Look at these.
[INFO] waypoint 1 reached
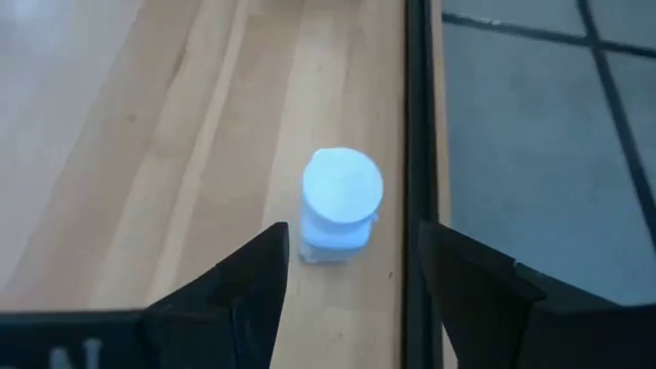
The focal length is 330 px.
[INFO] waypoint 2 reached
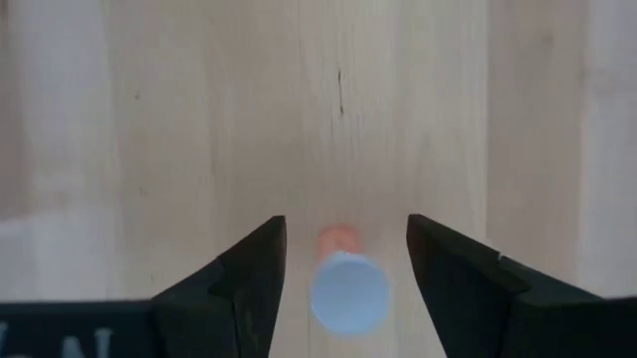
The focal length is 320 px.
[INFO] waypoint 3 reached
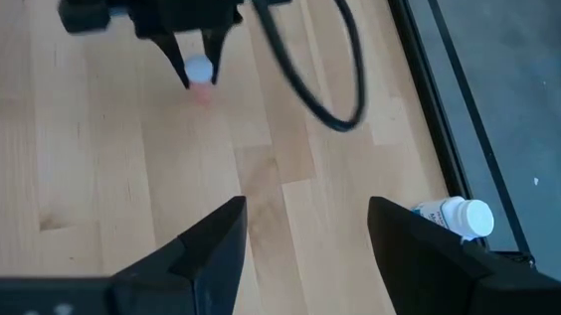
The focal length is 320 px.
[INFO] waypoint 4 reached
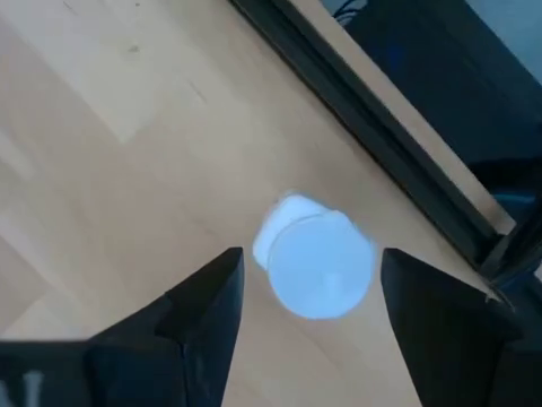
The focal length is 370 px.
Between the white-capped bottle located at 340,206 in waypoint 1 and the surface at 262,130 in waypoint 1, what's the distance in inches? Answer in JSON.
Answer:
{"result_in": 5.1}
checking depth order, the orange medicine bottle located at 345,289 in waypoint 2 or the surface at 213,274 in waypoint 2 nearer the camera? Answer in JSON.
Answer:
{"result": "surface at 213,274 in waypoint 2"}
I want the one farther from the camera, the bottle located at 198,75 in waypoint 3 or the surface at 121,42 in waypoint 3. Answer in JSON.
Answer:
{"result": "surface at 121,42 in waypoint 3"}
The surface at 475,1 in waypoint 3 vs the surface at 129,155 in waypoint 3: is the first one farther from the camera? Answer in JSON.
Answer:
{"result": true}
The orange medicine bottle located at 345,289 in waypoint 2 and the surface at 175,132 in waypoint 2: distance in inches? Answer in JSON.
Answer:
{"result_in": 4.6}
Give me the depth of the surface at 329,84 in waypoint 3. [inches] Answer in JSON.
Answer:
{"result_in": 17.0}
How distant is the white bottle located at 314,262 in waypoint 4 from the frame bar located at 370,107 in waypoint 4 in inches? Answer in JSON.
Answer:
{"result_in": 3.8}
